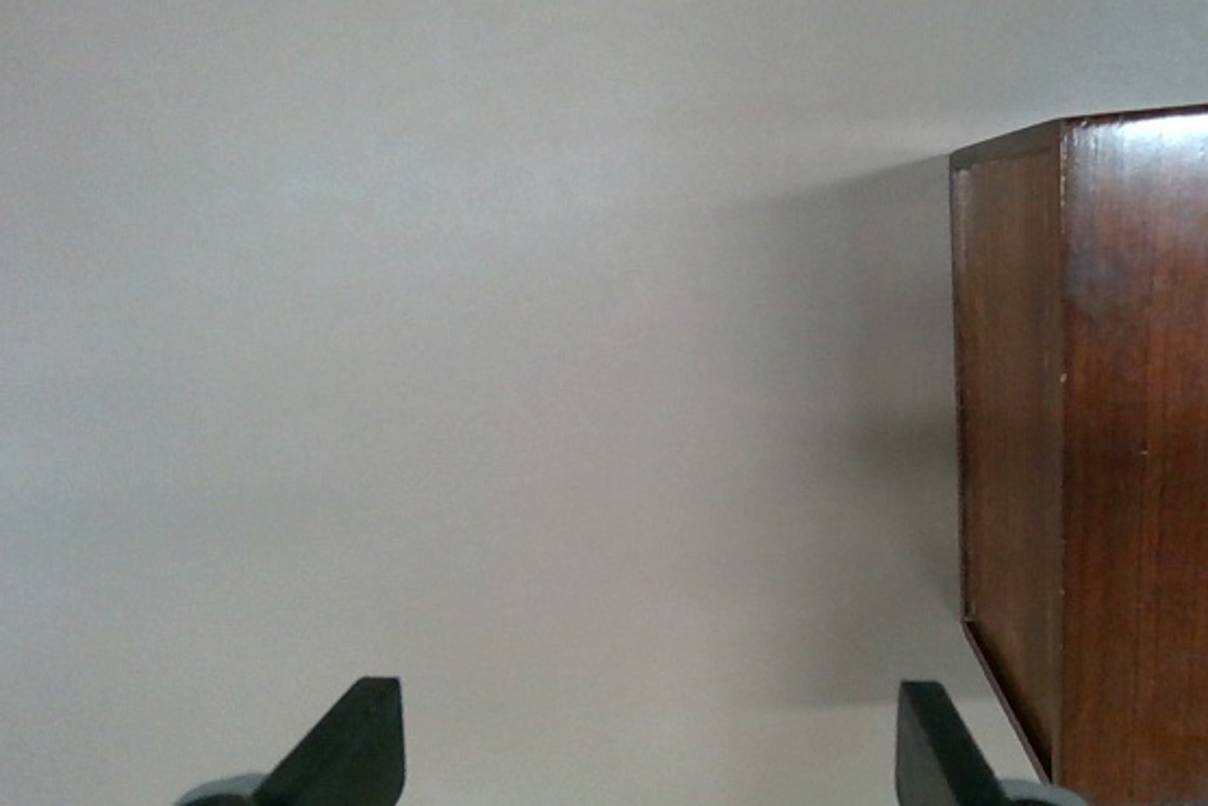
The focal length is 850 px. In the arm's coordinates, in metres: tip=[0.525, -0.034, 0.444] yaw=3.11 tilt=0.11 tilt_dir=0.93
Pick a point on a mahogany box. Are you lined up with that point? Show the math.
Mahogany box: pixel (1176, 272)
Where the gripper would land: (729, 379)
Gap right in the image ≈ 0.206 m
Gap up in the image ≈ 0.080 m
Image right, in the arm's axes = (cos(yaw), sin(yaw)) = (cos(3.11), sin(3.11)) = (-1.000, 0.032)
Image up, in the arm's axes = (-sin(yaw), cos(yaw)) = (-0.032, -1.000)
Move = gap right × image right + gap up × image up = 0.206 × (-1.000, 0.032) + 0.080 × (-0.032, -1.000) = (-0.209, -0.073) m
Goal = tip + move = (0.525, -0.034) + (-0.209, -0.073) = (0.316, -0.107) m
Length of the move = √((-0.209)² + (-0.073)²) = 0.221 m
Lined up (within 0.02 m)? 0.221 ≥ 0.02, so no
